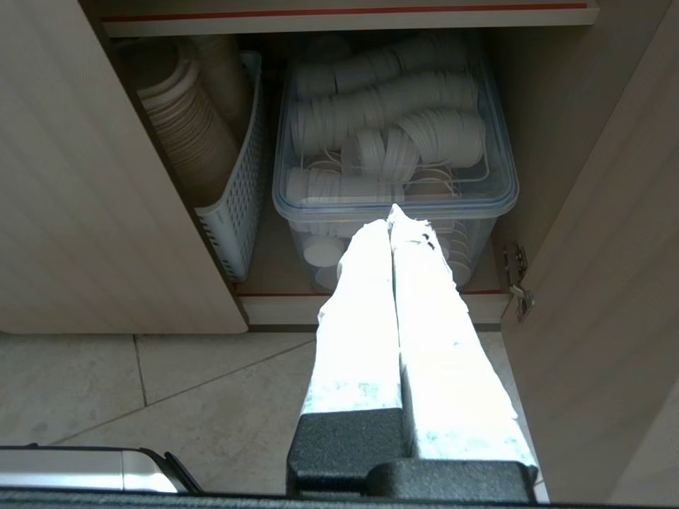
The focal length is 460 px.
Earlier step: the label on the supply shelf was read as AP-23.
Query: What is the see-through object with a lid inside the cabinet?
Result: A clear plastic storage box
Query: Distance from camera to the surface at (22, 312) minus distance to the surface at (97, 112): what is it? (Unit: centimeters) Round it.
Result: about 33 cm
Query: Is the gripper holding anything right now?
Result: No, it isn't holding anything.
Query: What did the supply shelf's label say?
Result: AP-23
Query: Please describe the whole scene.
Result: A light wood-coloured cabinet stands open above a tiled floor. Inside are a clear plastic bin full of pale stacked items and a white perforated basket holding stacked cups or similar containers. A gripper with white-wrapped fingers reaches in from the bottom of the view.
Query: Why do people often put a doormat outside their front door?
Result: So that people can wipe dirt off their shoes before coming inside.
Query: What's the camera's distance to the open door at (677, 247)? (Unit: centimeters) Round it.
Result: about 31 cm
